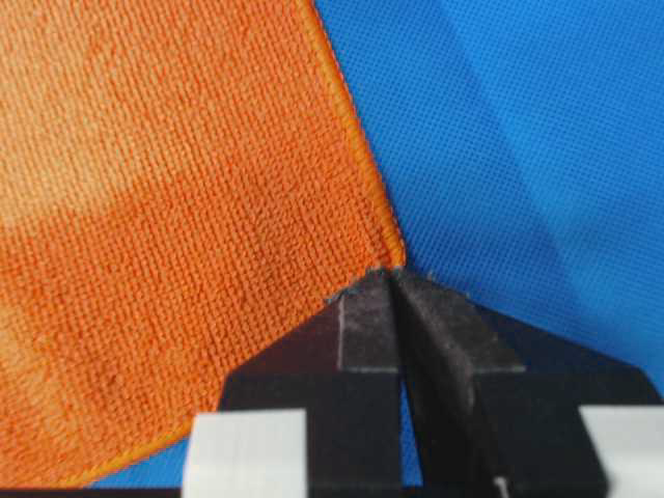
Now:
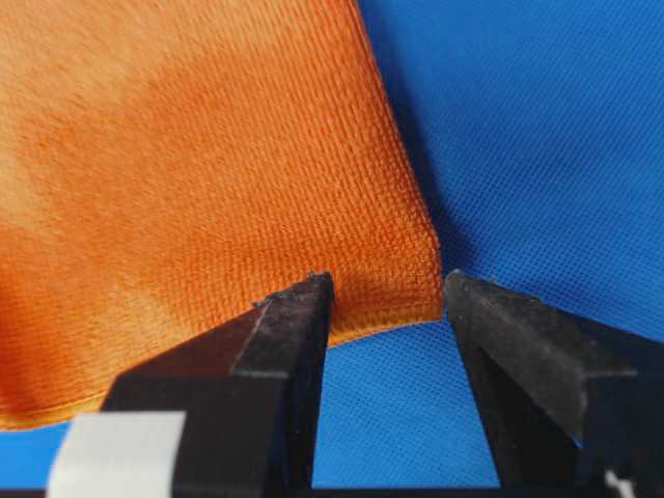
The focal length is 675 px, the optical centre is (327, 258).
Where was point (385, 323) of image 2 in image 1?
out of view
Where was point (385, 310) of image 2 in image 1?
out of view
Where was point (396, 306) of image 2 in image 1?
out of view
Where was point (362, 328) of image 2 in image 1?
out of view
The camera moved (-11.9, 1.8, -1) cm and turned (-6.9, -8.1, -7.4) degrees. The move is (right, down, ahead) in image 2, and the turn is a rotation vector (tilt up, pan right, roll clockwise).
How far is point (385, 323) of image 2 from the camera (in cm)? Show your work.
Match in image 1: out of view, so can't triangulate
Estimated depth ≈ 18.0 cm
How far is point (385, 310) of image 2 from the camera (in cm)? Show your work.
Match in image 1: out of view, so can't triangulate
Estimated depth ≈ 18.0 cm
